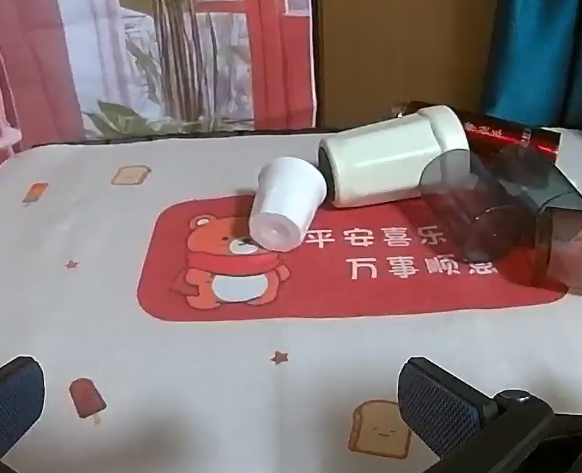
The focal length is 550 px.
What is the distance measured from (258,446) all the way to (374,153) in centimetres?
28.6

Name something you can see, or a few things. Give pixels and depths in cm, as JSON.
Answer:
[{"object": "larger white cup", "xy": [392, 165], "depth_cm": 50.0}, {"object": "dark red cylinder", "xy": [513, 137], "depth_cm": 54.5}, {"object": "white cloth", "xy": [156, 398], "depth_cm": 34.7}, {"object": "small white cup", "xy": [286, 203], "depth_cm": 45.7}]

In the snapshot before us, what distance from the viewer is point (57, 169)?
2.031ft

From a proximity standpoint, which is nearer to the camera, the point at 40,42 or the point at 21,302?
the point at 21,302

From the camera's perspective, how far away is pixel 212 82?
827mm

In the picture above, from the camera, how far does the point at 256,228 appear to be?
0.466 meters

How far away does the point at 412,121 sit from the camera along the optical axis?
0.510m

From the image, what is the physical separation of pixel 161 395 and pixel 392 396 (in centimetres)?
15.3

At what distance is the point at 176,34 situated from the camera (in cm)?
77.1

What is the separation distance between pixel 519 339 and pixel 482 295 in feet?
0.179

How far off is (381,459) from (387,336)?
10.6 cm

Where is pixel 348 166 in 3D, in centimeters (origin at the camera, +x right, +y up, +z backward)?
(5.3, 6.2, -49.4)

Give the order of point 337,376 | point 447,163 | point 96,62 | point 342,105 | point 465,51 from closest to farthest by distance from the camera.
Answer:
point 337,376, point 447,163, point 465,51, point 96,62, point 342,105

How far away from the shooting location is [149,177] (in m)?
0.591

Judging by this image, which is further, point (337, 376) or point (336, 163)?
point (336, 163)

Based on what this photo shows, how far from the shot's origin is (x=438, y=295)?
0.433m

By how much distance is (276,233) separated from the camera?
46.5cm

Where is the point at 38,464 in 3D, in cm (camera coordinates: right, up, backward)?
(-15.3, -14.4, -29.7)
